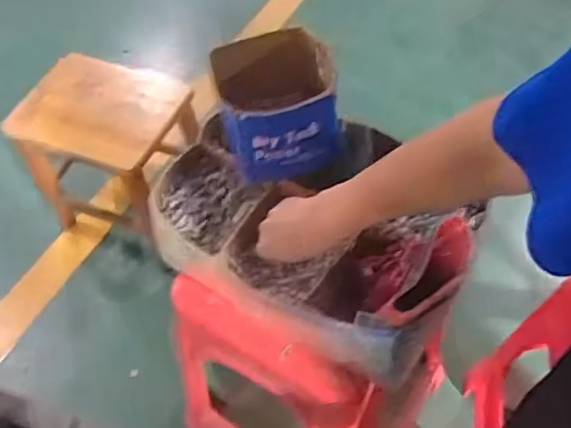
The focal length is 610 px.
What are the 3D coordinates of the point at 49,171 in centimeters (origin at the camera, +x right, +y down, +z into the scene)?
(-54.0, -9.7, 140.0)

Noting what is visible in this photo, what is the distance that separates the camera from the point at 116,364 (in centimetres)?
127.6

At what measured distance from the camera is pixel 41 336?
4.232 ft

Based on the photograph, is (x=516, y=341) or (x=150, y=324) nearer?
(x=516, y=341)

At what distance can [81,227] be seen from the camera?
5.041ft

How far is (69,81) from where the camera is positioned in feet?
4.042

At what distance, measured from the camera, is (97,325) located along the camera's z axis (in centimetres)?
131.2

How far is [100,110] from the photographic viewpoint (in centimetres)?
121.7

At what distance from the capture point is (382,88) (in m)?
2.100

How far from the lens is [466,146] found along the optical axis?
46.7cm

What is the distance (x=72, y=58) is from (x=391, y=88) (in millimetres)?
1170

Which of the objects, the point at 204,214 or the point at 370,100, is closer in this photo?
the point at 204,214

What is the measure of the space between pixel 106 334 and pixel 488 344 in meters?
0.818

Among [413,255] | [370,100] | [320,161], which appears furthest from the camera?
[370,100]

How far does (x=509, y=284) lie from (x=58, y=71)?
103.9cm

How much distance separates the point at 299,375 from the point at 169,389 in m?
0.600

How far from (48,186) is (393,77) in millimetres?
1216

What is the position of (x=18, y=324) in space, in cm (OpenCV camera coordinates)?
(-67.7, 27.9, 155.2)

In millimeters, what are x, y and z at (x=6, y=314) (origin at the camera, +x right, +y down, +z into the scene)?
(-701, 253, 1536)

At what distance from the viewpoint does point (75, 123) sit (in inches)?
47.35

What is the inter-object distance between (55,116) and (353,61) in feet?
3.723

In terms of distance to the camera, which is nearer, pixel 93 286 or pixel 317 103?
pixel 317 103

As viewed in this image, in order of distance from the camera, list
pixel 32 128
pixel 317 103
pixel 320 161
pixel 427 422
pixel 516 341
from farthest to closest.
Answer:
pixel 427 422 → pixel 32 128 → pixel 516 341 → pixel 320 161 → pixel 317 103
